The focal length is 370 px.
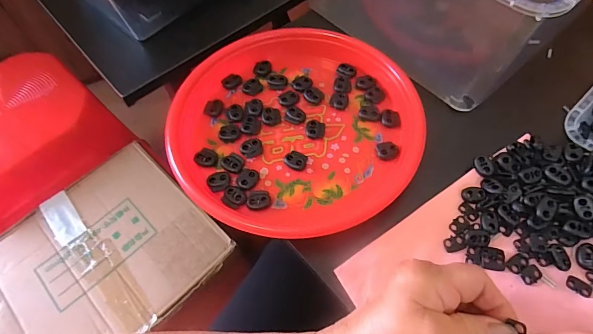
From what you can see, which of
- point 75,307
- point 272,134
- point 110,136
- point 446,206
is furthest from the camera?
point 110,136

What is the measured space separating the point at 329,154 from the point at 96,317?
43.6 centimetres

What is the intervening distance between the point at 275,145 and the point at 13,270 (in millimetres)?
504

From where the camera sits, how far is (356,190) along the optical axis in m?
0.339

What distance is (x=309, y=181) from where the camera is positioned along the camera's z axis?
0.344 meters

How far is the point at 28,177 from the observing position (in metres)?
0.651

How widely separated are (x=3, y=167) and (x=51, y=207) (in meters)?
0.096

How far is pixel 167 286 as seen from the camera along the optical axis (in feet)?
1.834

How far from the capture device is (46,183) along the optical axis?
0.685m

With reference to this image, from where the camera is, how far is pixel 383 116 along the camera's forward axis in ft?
1.216

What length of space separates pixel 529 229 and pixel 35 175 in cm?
74.0

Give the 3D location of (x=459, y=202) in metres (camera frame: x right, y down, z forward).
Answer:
(0.146, 0.032, 0.327)

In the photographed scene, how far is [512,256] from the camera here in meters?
0.302

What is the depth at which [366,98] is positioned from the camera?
0.391 metres

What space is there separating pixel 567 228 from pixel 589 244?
2.1cm

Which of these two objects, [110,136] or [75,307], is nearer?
[75,307]

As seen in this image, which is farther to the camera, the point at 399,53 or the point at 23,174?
the point at 23,174

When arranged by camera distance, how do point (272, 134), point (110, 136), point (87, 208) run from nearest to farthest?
point (272, 134) → point (87, 208) → point (110, 136)

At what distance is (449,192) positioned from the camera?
0.331m

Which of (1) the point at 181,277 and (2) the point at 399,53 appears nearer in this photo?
(2) the point at 399,53

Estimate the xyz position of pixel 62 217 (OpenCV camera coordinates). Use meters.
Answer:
(-0.382, 0.081, 0.618)

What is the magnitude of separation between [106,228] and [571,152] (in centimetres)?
63.4

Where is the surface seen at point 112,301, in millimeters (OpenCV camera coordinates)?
(-271, 197, 557)
